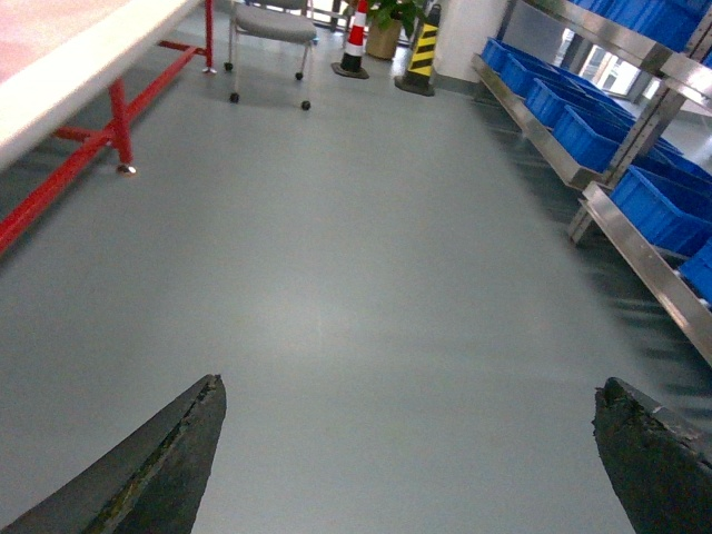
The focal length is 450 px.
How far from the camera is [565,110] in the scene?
2377 millimetres

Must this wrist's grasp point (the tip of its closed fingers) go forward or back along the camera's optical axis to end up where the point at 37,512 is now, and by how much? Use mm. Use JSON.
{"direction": "back", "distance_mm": 39}

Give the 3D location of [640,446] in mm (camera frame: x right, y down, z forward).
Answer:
(52, 32, 83)

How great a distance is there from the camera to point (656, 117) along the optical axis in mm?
1905

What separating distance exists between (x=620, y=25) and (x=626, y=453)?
247.8 centimetres

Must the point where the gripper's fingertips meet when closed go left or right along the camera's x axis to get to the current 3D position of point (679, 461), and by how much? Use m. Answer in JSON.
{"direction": "right", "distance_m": 0.044}

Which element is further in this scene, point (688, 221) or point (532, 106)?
point (532, 106)

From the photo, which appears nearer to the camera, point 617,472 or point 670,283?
point 617,472

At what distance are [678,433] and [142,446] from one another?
91 mm

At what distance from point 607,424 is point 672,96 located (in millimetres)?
2276

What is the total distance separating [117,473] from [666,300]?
183.8 cm

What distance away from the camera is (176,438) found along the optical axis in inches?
3.09

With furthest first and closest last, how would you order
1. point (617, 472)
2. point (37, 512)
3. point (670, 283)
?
point (670, 283) → point (617, 472) → point (37, 512)

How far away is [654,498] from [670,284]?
5.835 ft

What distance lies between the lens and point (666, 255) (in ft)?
5.571

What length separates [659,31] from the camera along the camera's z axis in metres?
1.850

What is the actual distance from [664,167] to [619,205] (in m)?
0.595

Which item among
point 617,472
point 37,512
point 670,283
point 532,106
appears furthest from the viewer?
point 532,106

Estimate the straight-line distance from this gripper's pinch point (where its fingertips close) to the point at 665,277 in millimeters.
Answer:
1807

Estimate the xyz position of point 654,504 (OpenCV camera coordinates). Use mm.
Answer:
(53, 41, 81)

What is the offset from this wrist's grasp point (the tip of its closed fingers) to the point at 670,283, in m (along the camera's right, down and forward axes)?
(1.059, 0.001, 1.441)

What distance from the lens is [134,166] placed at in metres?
1.978

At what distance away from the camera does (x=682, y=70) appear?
5.403 feet

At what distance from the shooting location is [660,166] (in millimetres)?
2189

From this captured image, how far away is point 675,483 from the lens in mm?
75

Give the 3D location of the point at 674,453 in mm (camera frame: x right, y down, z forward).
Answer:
(52, 30, 75)

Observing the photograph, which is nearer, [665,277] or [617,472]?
[617,472]
